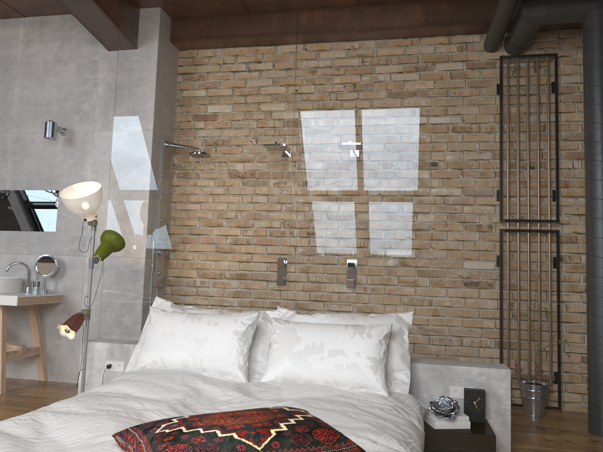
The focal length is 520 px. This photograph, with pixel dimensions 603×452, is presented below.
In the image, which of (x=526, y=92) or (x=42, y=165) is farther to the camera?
(x=42, y=165)

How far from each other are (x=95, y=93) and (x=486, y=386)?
13.3ft

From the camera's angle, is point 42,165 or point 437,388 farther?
point 42,165

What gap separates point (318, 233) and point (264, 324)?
73 cm

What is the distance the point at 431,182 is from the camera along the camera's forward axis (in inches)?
137

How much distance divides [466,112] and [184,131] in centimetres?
200

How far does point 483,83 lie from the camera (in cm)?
347

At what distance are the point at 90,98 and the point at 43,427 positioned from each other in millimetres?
3470

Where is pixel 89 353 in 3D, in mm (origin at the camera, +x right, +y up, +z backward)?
(-1466, -883, -3616)

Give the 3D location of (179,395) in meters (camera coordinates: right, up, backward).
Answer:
(-0.61, -0.84, -2.59)

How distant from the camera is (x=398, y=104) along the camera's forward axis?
3564 mm

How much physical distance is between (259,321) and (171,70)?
2001 mm

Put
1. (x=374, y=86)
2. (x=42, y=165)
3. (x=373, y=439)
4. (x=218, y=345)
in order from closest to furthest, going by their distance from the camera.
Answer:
1. (x=373, y=439)
2. (x=218, y=345)
3. (x=374, y=86)
4. (x=42, y=165)

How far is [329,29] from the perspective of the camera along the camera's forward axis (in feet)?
12.2

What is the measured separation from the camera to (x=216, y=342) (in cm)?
303

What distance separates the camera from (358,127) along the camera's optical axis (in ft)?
11.8

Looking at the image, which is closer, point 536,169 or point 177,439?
point 177,439

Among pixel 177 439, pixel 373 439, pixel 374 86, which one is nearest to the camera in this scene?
pixel 177 439

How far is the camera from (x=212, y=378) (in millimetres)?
2907

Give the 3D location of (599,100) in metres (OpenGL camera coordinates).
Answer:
(2.09, 0.88, -3.66)

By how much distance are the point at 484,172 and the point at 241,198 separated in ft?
5.44

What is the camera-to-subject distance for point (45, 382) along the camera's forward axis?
14.9ft

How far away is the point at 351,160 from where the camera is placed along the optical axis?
359 cm
